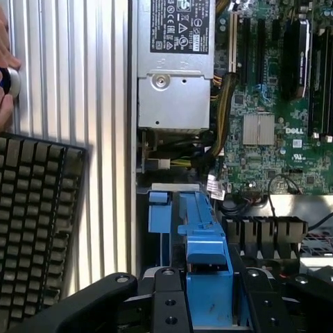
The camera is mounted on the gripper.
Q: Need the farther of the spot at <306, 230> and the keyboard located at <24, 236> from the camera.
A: The keyboard located at <24, 236>.
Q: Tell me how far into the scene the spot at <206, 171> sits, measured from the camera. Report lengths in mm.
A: 343mm.
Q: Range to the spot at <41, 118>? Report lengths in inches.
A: 16.4in.
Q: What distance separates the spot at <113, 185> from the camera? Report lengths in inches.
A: 16.6in.
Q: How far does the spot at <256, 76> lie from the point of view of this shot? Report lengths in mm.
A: 379mm.
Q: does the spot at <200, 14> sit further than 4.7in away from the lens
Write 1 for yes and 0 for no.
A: 1
